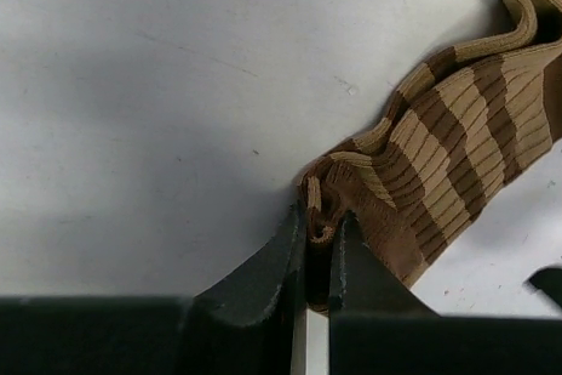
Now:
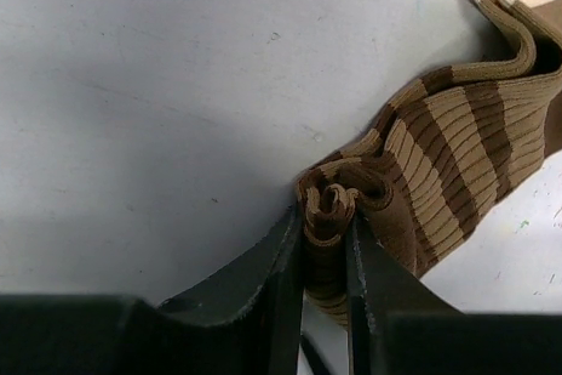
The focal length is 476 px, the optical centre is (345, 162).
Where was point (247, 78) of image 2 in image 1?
[284, 30]
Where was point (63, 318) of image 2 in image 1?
on the gripper
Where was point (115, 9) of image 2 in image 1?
out of view
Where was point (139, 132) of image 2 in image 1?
[185, 83]
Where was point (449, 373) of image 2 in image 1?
on the gripper
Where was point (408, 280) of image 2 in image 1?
on the gripper
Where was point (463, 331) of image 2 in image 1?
on the gripper
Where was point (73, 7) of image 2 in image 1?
out of view
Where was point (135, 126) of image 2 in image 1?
[180, 77]
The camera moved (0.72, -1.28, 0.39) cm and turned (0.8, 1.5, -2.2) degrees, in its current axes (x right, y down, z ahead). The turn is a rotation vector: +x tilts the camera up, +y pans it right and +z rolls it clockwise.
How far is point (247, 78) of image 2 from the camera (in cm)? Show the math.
In image 1: (284, 30)
Lens distortion: small
Without the rotation = (284, 30) rotated by (-0.8, -1.5, 2.2) degrees = (277, 34)
Shift in y = 34 − 78 = -44 px
Pixels from centre = 34 − 162 = -128 px
Depth = (focal length × move down − pixels from centre × move ahead) / shift = (476 × (-1.28) − (-128) × 0.39) / (-44) = (-609.28 − (-49.92)) / (-44) = -559.36 / (-44) = 12.7 cm
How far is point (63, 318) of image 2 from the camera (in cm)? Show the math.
In image 1: it moves with the camera, so can't triangulate
Depth ≈ 3.3 cm
